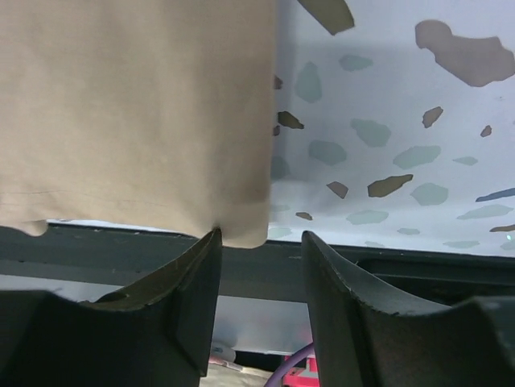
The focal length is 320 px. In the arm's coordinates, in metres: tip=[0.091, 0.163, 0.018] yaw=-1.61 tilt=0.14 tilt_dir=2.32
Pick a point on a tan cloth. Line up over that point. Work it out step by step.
Tan cloth: at (137, 102)
Going straight down, the gripper lands at: (262, 225)
Gap right in the picture ≈ -0.042 m
Gap up in the picture ≈ 0.065 m
Picture right, in the arm's axes = (cos(yaw), sin(yaw)) = (cos(-1.61), sin(-1.61)) = (-0.039, -0.999)
Picture up, in the arm's axes = (-sin(yaw), cos(yaw)) = (0.999, -0.039)
Move = gap right × picture right + gap up × picture up = -0.042 × (-0.039, -0.999) + 0.065 × (0.999, -0.039) = (0.067, 0.039) m
New position = tip + move = (0.091, 0.163) + (0.067, 0.039) = (0.158, 0.202) m
Distance to move = √(0.067² + 0.039²) = 0.078 m
Lined up before moving (within 0.02 m)? 0.078 ≥ 0.02, so no
